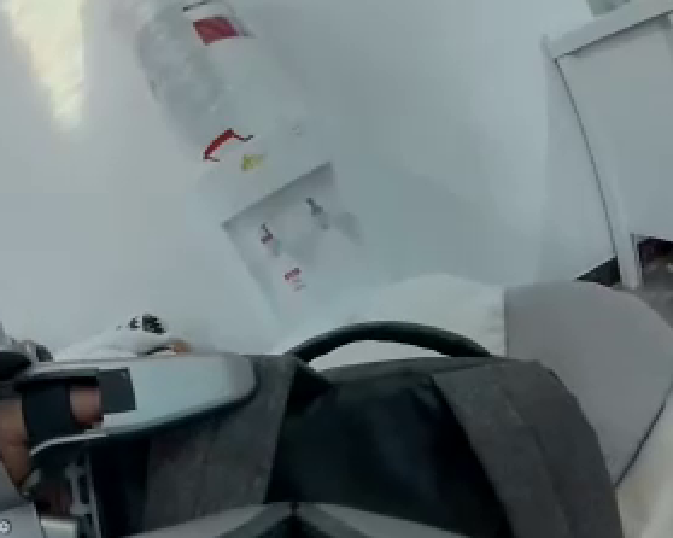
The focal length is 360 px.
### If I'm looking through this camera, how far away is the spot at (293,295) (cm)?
75.7 centimeters.

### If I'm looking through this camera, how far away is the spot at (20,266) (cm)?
97.3 centimeters.

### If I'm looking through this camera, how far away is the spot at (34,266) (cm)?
97.7 centimeters.

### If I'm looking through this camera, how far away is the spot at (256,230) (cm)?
70.2 centimeters.

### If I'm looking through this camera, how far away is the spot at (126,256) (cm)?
99.8 centimeters.

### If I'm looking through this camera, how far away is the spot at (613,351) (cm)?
40.6 centimeters.

